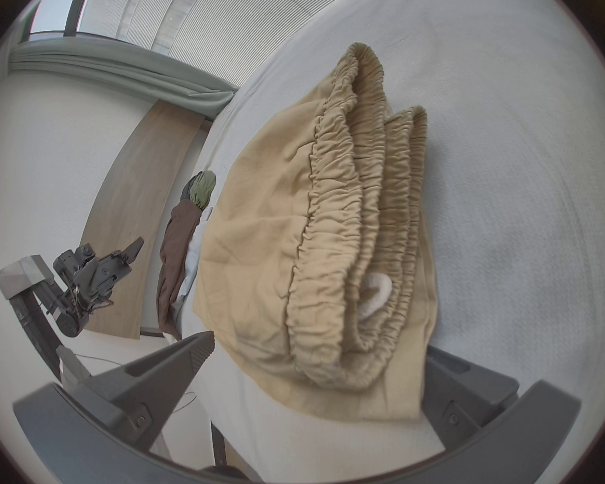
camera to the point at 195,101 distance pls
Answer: Roughly 85.4 cm.
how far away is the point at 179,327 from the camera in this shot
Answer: Roughly 36.7 cm.
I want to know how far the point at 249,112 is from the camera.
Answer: Roughly 39.1 cm.
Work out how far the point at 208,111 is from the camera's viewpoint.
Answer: Roughly 96.1 cm.
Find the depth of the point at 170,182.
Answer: Roughly 85.4 cm.
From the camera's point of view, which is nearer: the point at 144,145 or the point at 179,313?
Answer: The point at 179,313.
